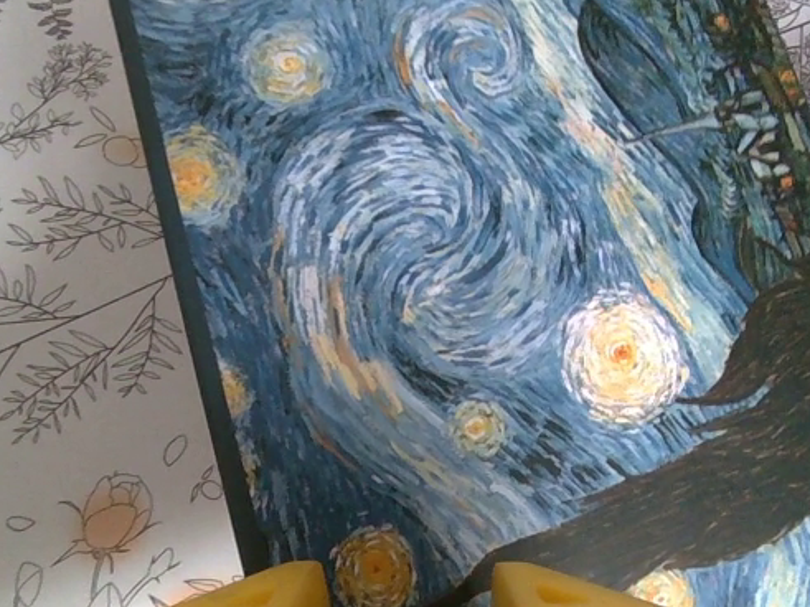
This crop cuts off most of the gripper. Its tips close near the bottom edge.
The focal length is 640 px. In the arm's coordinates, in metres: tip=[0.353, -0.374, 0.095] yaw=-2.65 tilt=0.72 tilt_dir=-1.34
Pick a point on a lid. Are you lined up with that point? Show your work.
Lid: pixel (439, 256)
Going straight down, the gripper lands at: (401, 589)
Gap right in the picture ≈ 0.007 m
Gap up in the picture ≈ 0.053 m
Picture right, in the arm's axes = (cos(yaw), sin(yaw)) = (cos(-2.65), sin(-2.65)) = (-0.882, -0.472)
Picture up, in the arm's axes = (-sin(yaw), cos(yaw)) = (0.472, -0.882)
Move = gap right × picture right + gap up × picture up = 0.007 × (-0.882, -0.472) + 0.053 × (0.472, -0.882) = (0.019, -0.050) m
New position = tip + move = (0.353, -0.374) + (0.019, -0.050) = (0.372, -0.424) m
Length of the move = √(0.019² + (-0.050)²) = 0.053 m
Lined up (within 0.02 m)? 0.053 ≥ 0.02, so no
